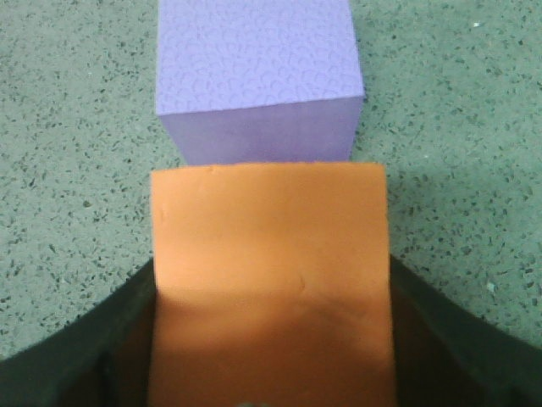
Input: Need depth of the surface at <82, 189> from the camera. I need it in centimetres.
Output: 17.9 centimetres
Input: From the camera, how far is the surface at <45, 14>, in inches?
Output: 8.6 inches
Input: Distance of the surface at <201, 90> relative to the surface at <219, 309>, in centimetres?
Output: 6.3 centimetres
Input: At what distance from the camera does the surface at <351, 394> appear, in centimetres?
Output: 9.2 centimetres
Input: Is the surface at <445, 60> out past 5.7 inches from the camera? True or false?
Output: true
